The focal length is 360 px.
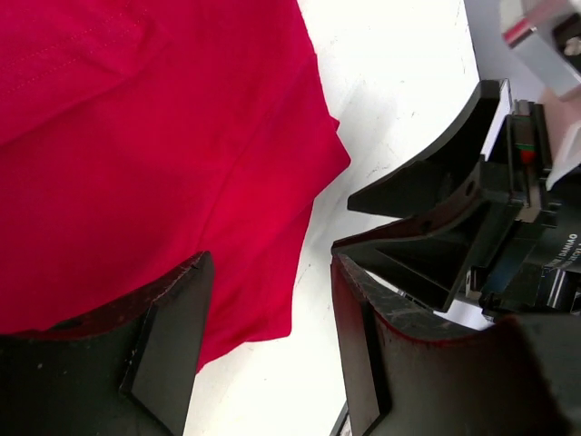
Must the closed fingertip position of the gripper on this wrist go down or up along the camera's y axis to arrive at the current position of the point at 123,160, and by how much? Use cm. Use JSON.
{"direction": "up", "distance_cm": 4.4}

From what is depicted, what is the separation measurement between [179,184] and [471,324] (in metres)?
0.60

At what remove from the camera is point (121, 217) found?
6.41 inches

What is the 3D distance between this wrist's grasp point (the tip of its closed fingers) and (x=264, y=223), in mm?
73

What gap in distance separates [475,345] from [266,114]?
0.18 m

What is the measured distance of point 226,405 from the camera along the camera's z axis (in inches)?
9.42

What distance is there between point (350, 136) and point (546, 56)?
0.535ft

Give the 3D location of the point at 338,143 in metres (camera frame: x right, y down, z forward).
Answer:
(0.038, -0.054, 0.249)

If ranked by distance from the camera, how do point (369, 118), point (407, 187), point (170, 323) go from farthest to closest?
point (369, 118) > point (407, 187) > point (170, 323)

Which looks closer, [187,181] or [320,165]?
[187,181]

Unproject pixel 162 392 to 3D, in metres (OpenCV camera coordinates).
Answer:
(-0.031, 0.044, 0.091)

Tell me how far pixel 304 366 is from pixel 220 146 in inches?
7.76

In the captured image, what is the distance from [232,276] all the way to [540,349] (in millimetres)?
191

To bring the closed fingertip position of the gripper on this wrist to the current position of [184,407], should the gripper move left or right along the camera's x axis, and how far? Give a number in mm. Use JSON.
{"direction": "left", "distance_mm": 26}

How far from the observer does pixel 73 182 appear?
0.480 feet

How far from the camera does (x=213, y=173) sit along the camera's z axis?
19.2cm

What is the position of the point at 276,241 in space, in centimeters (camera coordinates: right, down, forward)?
(-0.5, 1.3, 23.8)

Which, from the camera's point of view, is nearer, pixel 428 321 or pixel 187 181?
pixel 428 321

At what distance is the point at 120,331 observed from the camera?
0.229 feet

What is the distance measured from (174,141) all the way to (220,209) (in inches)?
1.81

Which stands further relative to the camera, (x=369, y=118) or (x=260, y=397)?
(x=369, y=118)

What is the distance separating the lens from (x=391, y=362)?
66mm

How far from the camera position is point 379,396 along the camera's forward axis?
0.247 feet

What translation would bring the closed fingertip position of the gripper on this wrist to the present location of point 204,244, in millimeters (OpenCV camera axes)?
(-39, -4, 49)

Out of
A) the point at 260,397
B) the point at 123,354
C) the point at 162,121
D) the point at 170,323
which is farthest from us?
the point at 260,397

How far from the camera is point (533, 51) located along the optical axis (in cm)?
12.2

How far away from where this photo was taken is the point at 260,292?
233 mm
